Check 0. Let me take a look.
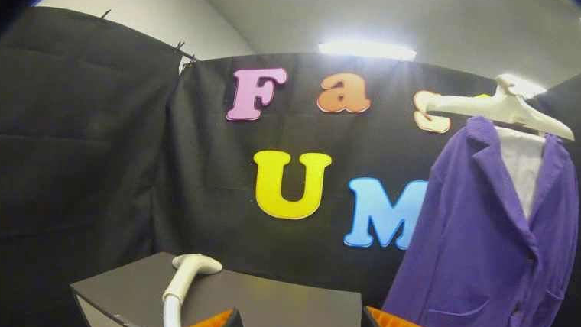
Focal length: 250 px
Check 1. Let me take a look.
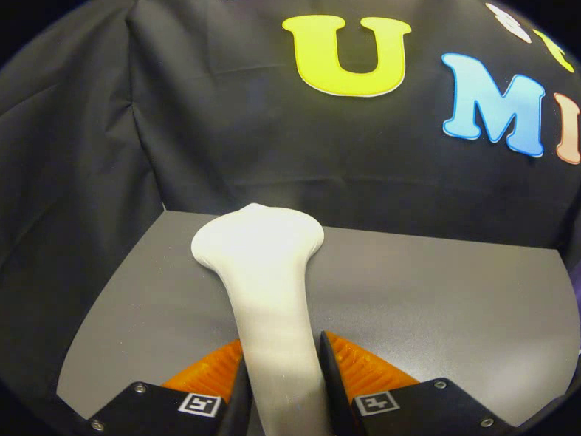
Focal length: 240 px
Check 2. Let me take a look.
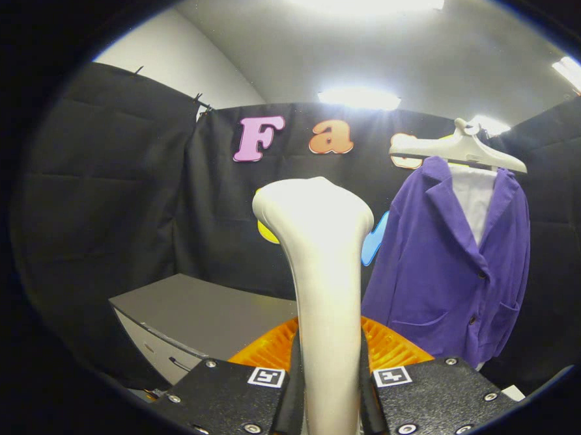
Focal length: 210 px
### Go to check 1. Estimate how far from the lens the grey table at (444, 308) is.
6.8 inches

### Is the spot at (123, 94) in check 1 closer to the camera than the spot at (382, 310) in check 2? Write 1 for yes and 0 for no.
0

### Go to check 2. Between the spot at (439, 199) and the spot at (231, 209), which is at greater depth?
The spot at (231, 209)

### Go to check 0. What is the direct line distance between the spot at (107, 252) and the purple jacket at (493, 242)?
48.6 inches

